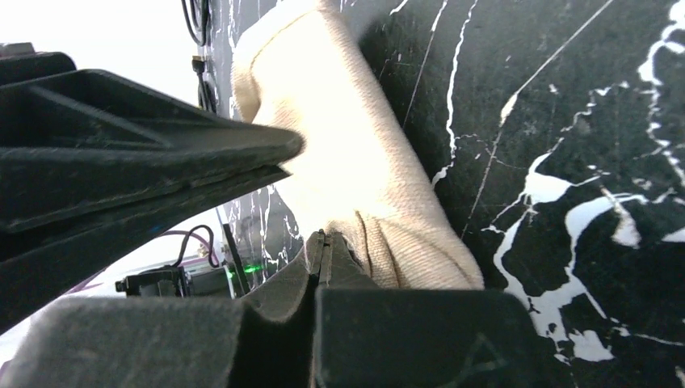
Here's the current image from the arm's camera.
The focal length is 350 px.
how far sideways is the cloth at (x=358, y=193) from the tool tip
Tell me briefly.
Probably 0.013m right.

